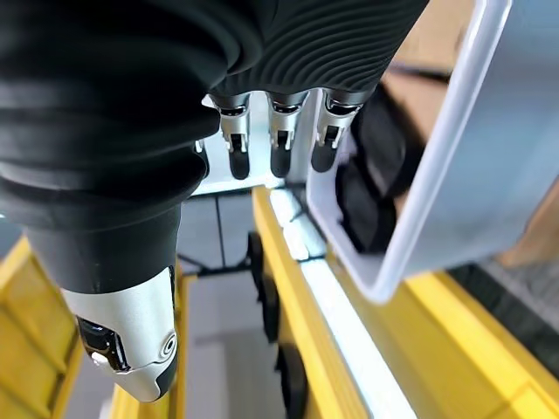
Prompt: how far between pixel (427, 298) and pixel (147, 250)
(in centimeters) Reply in plain English.
Response: Roughly 81.3 centimetres in a straight line.

Prompt: How far from pixel (449, 294) is pixel (171, 360), in centimeters? Reply in plain English.
Response: That's roughly 74.2 centimetres.

Prompt: What is the depth value of pixel (171, 360), in centimeters? Reply in plain English.
Response: 8.4 centimetres or so.

Prompt: How far off is pixel (540, 137) from whoever took this picture, in centimeters? Reply in plain English.
Response: It's roughly 37.4 centimetres from the lens.

Prompt: Does pixel (485, 340) appear deeper in the image than pixel (109, 230)? True or false?
Response: true

Prompt: Compute the depth of pixel (427, 298) in camera coordinates. (in centimeters) Reply in plain English.
Response: 71.8 centimetres or so.

